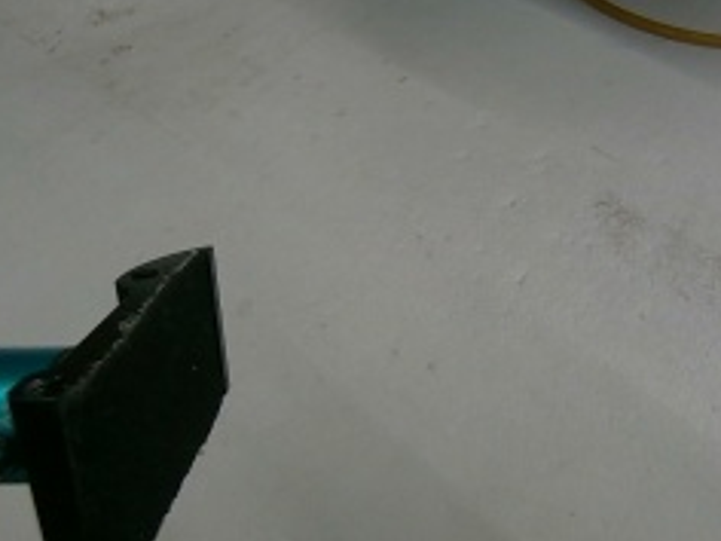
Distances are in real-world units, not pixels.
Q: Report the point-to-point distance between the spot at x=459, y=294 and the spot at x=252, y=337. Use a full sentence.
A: The segment joining the spot at x=459, y=294 and the spot at x=252, y=337 has a length of 2.5 in.
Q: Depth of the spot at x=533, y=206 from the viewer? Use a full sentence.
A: The spot at x=533, y=206 lies at roughly 8.9 in from the camera.
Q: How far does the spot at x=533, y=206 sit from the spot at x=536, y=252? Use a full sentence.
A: The straight-line distance between the spot at x=536, y=252 and the spot at x=533, y=206 is 0.8 in.
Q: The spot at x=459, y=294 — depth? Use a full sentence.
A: From the lens, the spot at x=459, y=294 is about 8.1 in away.
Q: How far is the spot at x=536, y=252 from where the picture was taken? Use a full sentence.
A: Looking through the camera, the spot at x=536, y=252 is about 8.4 in away.
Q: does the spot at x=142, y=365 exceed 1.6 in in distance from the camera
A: Yes
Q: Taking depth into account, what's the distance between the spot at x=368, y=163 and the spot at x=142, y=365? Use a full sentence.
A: Measured point to point, the spot at x=368, y=163 and the spot at x=142, y=365 are 6.9 in apart.
